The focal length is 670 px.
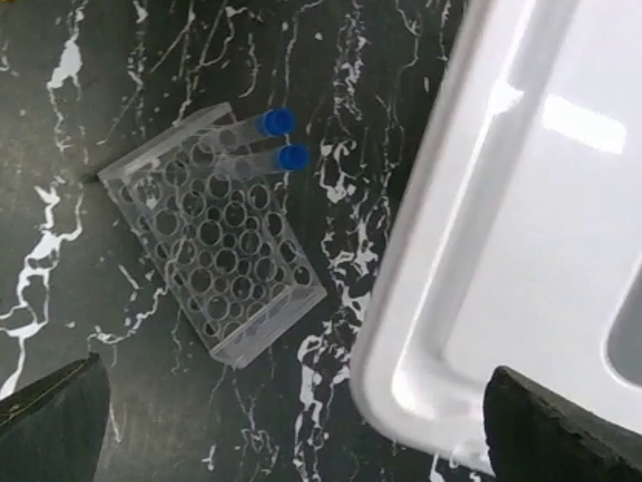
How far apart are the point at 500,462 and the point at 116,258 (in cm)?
28.6

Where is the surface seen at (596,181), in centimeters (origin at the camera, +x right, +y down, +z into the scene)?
(9.9, -2.1, 24.5)

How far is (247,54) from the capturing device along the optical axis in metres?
0.419

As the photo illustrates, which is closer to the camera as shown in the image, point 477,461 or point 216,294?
point 477,461

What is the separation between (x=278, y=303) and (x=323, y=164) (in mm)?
101

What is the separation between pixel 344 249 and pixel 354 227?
17 millimetres

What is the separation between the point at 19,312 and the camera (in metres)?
0.341

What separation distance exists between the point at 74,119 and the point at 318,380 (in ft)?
0.762

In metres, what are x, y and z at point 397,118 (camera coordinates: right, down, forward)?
(0.055, -0.088, 0.495)

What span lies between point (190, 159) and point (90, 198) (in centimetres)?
6.4

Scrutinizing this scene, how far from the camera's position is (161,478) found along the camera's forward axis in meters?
0.391

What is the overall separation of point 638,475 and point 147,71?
35.2 centimetres

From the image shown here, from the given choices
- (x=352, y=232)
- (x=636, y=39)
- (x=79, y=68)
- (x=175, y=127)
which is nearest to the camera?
(x=636, y=39)

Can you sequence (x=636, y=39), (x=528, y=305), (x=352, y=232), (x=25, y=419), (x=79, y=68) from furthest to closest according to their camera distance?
1. (x=352, y=232)
2. (x=79, y=68)
3. (x=528, y=305)
4. (x=636, y=39)
5. (x=25, y=419)

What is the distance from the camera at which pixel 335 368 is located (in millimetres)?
469

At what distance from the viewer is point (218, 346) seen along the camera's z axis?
40.3cm

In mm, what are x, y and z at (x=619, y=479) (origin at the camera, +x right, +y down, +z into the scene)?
(38, 31, 84)

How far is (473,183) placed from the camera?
254 mm

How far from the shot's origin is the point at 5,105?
33.6cm

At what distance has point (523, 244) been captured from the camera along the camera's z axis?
0.830 ft

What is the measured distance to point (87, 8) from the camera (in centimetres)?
36.0

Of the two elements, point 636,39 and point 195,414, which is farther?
point 195,414

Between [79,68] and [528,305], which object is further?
[79,68]
